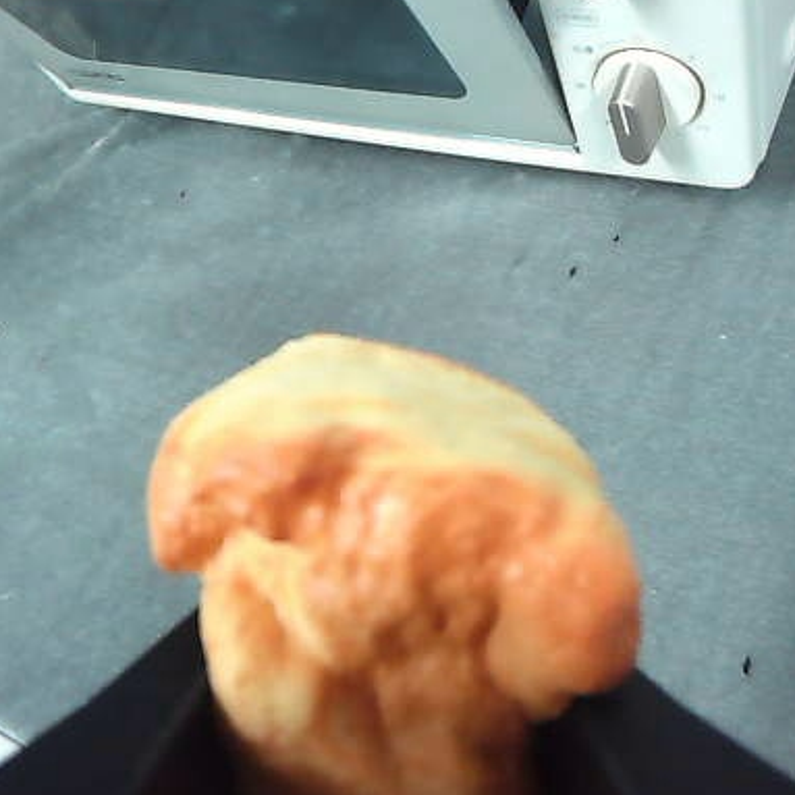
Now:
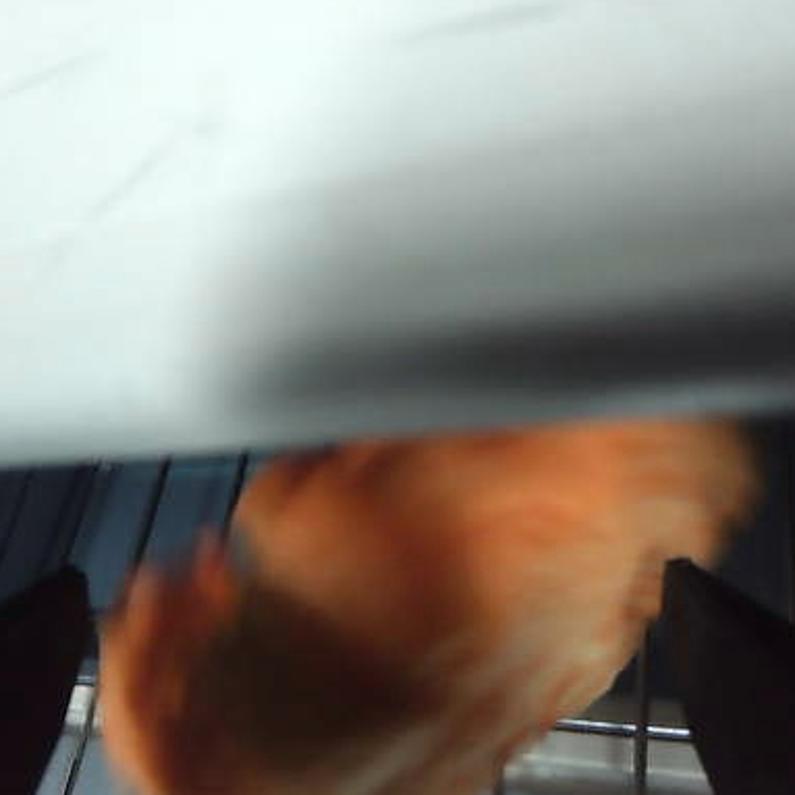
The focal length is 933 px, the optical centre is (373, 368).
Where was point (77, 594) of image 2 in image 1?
on the gripper
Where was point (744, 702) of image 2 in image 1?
on the gripper
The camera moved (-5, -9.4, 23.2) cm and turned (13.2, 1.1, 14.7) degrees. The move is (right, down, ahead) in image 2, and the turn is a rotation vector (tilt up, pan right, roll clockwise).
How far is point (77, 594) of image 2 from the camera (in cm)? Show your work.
In image 1: it moves with the camera, so can't triangulate
Estimated depth ≈ 11.9 cm
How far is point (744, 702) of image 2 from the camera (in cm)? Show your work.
In image 1: it moves with the camera, so can't triangulate
Estimated depth ≈ 9.8 cm
